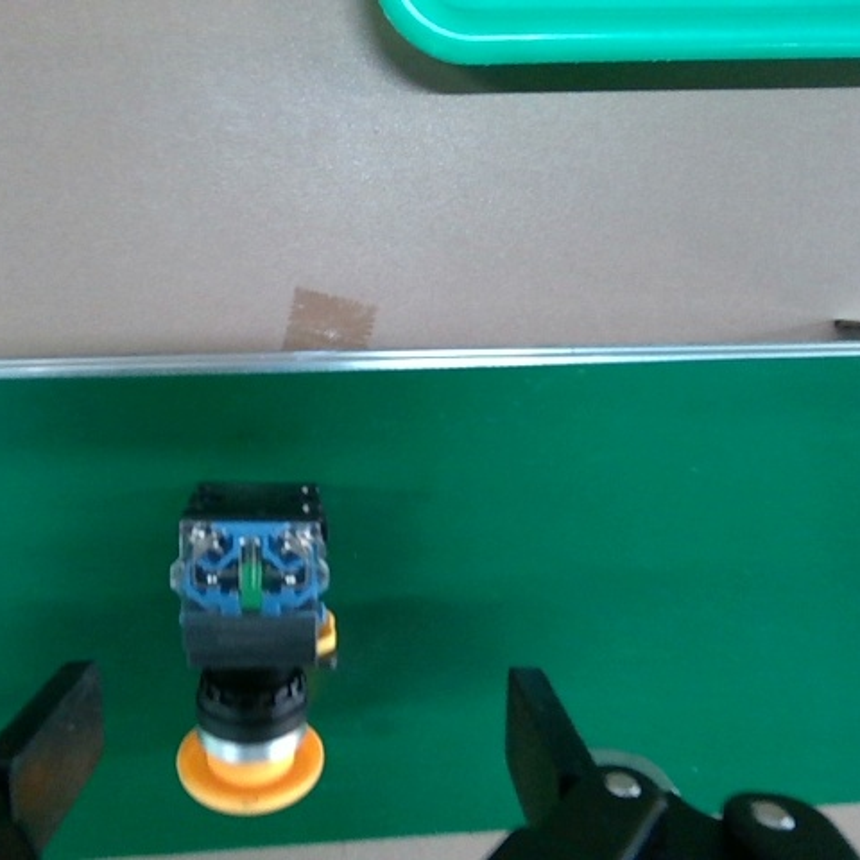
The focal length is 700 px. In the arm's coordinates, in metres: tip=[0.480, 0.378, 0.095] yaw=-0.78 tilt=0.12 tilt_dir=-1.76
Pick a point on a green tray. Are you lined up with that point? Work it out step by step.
Green tray: pixel (455, 31)
Going straight down, the gripper lands at: (310, 685)
Offset right in the picture: about 0.047 m
Offset up in the picture: about 0.166 m
Picture right, in the arm's axes = (cos(yaw), sin(yaw)) = (cos(-0.78), sin(-0.78)) = (0.711, -0.703)
Picture up, in the arm's axes = (-sin(yaw), cos(yaw)) = (0.703, 0.711)
Move = offset right * picture right + offset up * picture up = 0.047 * (0.711, -0.703) + 0.166 * (0.703, 0.711) = (0.150, 0.085) m
Target = tip + move = (0.480, 0.378) + (0.150, 0.085) = (0.630, 0.463) m
Distance to move = sqrt(0.150^2 + 0.085^2) = 0.172 m
Lined up (within 0.02 m)? 0.172 >= 0.02, so no
